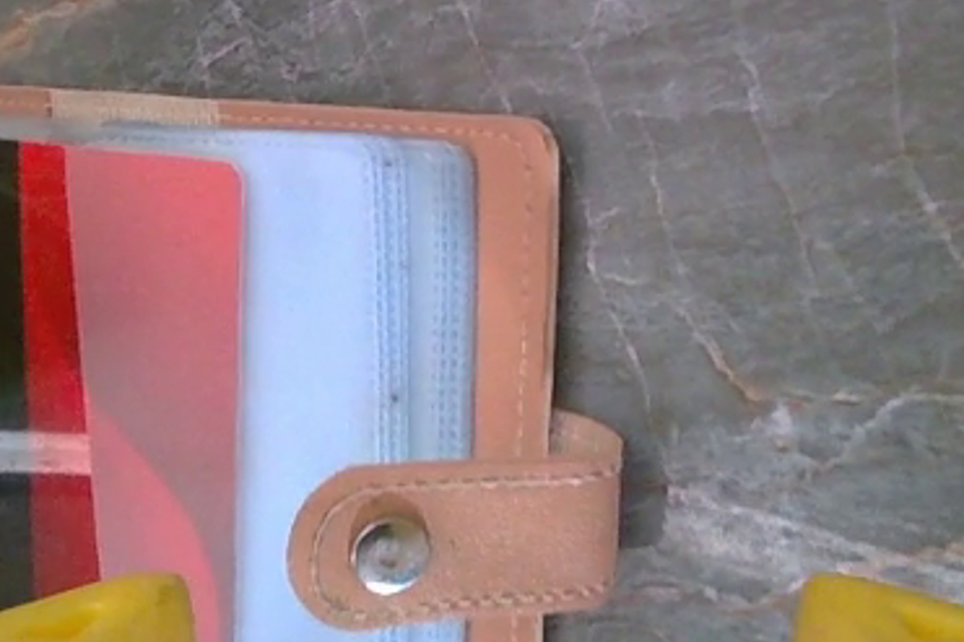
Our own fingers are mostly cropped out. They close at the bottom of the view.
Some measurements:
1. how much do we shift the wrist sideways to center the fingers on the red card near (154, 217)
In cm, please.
For the red card near (154, 217): 5.2 centimeters to the left.
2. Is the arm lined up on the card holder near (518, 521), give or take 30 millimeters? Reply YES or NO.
YES.
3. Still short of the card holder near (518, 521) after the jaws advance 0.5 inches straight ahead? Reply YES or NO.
YES.
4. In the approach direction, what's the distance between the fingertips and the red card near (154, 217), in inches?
Estimated 2.8 inches.
